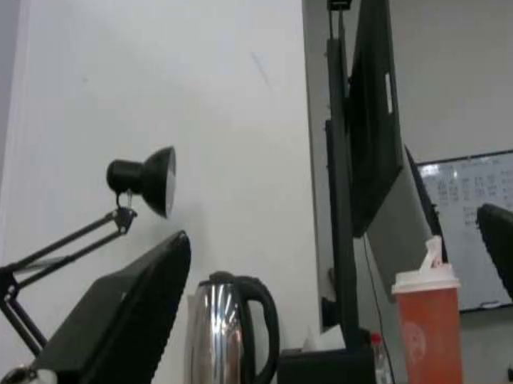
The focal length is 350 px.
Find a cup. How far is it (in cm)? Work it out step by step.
Position in the image: (425, 292)
Endpoints: (403, 341), (459, 338)
Span in the image = √((459 - 403)² + (341 - 338)²) = 56 px
Actual span ≈ 6.8 cm
Depth = focal length · actual span / span in the image = 350 · 6.8 / 56 = 42.5 cm
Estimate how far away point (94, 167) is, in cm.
94.7
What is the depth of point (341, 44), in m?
1.11
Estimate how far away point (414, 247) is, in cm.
179.3
